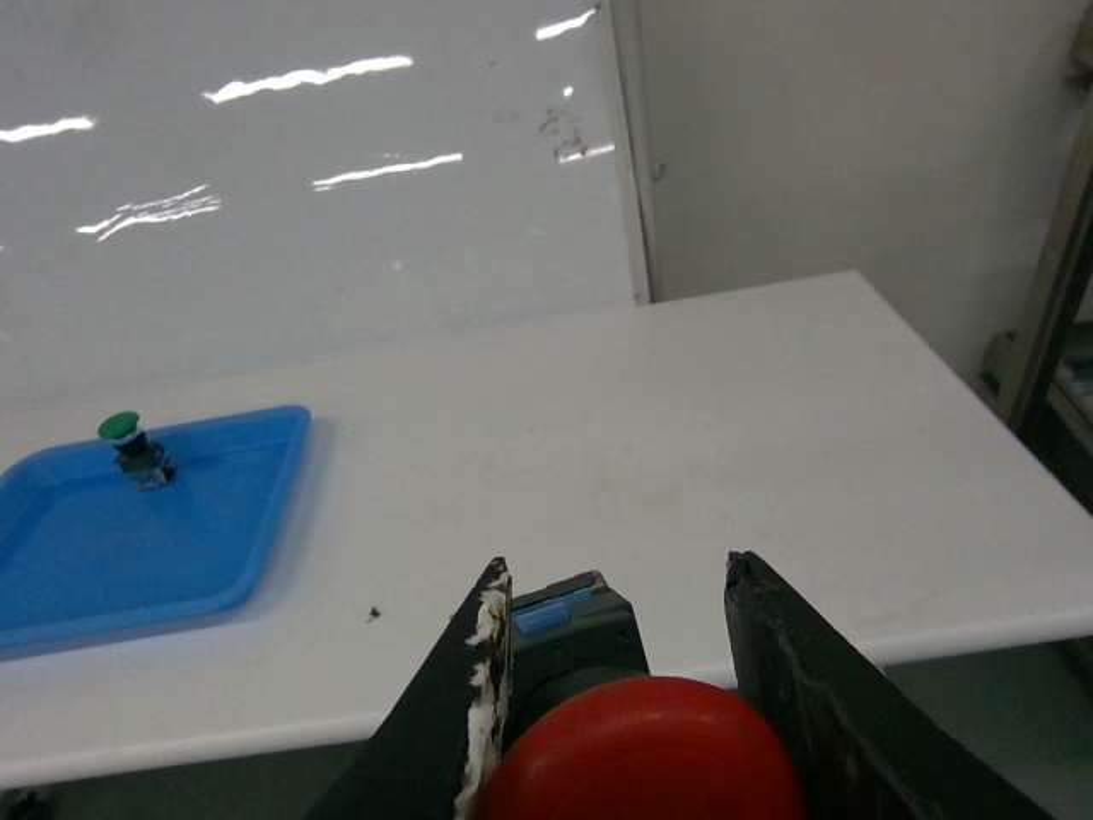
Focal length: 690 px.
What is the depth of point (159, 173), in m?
0.767
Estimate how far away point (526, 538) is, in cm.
54.9
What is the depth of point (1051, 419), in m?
1.117
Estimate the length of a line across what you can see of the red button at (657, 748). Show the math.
Physical size ≈ 2.9 cm
Edges: (511, 748), (784, 748)
Size in the image = 784 - 511 = 273 px
